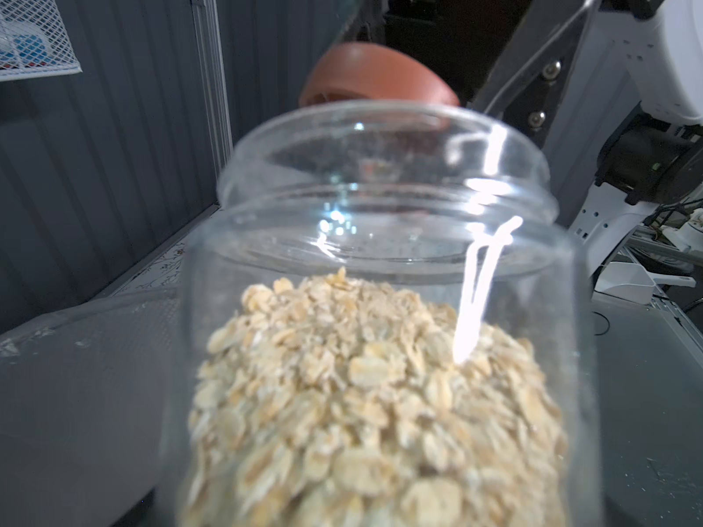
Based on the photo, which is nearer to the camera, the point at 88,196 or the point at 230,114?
the point at 88,196

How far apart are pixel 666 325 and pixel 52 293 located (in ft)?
4.277

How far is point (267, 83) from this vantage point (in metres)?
0.702

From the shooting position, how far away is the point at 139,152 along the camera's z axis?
590 mm

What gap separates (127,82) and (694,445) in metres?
1.149

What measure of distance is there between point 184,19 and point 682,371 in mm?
1250

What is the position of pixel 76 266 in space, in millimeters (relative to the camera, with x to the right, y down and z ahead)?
(-457, 4, 529)

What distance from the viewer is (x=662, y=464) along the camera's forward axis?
44.5cm

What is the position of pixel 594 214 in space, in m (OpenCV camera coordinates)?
(0.316, -0.059, 0.360)

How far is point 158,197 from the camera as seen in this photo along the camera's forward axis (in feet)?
2.161

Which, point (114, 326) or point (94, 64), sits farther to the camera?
point (94, 64)

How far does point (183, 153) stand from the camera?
69.5 centimetres

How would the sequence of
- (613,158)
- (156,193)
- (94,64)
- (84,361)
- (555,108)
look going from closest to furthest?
1. (555,108)
2. (84,361)
3. (613,158)
4. (94,64)
5. (156,193)

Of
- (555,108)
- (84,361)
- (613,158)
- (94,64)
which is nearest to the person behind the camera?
(555,108)

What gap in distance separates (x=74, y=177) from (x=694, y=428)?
113.8cm

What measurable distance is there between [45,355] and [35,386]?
1.9 cm

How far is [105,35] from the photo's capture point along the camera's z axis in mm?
483

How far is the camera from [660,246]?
98.8cm

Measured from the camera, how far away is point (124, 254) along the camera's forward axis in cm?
61.4

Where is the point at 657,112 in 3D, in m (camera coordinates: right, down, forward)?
(0.307, -0.142, 0.272)

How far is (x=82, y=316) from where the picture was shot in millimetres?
199

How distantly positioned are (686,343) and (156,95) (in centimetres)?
128.4
